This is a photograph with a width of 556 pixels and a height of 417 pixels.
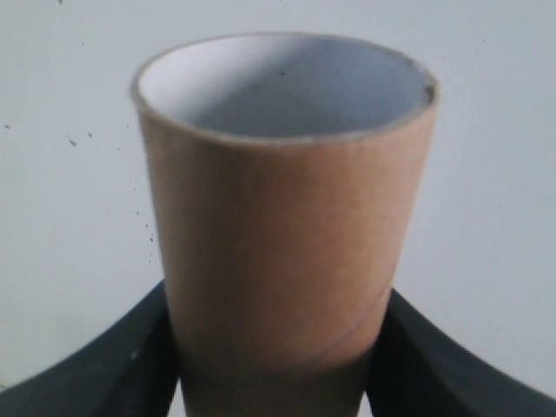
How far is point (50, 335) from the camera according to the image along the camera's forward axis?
23.37 inches

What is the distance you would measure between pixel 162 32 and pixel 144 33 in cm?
2.0

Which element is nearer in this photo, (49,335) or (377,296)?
(377,296)

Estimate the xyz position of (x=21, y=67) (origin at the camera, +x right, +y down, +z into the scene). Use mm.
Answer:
(-271, -131, 459)

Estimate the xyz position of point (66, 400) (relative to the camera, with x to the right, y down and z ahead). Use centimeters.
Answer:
(-3.0, 2.9, 6.1)

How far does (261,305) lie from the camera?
0.074m

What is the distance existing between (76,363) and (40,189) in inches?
19.68

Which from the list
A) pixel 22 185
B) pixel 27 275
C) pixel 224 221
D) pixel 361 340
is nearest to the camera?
pixel 224 221

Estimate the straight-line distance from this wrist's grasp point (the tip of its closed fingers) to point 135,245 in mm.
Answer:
401

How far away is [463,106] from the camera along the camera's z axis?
0.324 metres

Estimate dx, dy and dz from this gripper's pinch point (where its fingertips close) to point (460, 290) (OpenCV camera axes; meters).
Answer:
(0.156, 0.053, 0.246)

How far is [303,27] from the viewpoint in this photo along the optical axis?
0.351 m

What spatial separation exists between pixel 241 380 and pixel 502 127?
30.5cm

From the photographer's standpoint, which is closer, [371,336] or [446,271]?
[371,336]

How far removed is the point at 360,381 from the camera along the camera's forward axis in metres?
0.099

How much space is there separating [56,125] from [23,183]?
3.88 inches

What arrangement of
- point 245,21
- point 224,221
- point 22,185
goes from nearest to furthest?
1. point 224,221
2. point 245,21
3. point 22,185

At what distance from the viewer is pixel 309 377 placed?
85 mm

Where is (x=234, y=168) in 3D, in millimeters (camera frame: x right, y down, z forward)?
(-6, -3, 62)

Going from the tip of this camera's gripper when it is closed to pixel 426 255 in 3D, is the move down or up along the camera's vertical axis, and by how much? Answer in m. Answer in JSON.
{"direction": "down", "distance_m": 0.023}

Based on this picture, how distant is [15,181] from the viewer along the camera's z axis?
1.698 ft

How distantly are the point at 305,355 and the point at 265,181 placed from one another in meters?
0.038

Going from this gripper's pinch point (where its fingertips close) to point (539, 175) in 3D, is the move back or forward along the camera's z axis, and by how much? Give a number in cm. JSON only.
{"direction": "forward", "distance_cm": 20.2}

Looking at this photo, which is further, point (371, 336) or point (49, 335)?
point (49, 335)

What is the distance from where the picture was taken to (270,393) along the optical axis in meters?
0.085

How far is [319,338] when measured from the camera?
8.0 centimetres

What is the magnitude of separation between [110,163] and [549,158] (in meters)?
0.403
